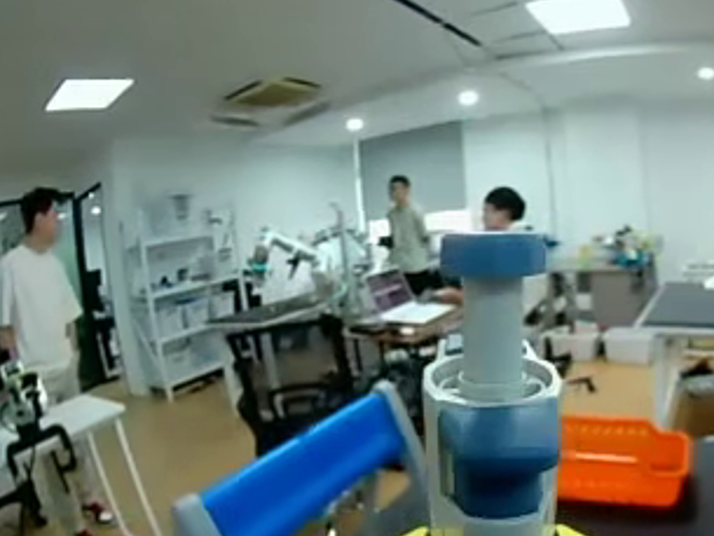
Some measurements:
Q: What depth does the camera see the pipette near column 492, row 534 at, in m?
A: About 0.068 metres from the camera.
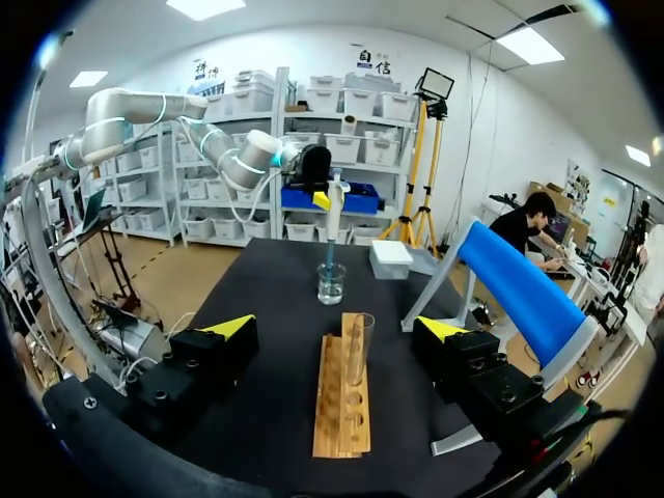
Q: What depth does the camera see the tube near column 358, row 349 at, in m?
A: About 0.208 metres from the camera.
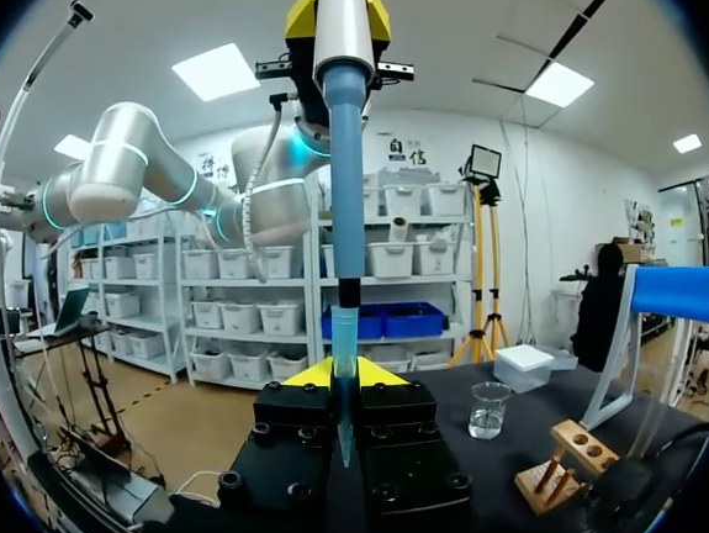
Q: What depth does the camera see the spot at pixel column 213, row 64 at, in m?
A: About 1.311 metres from the camera.
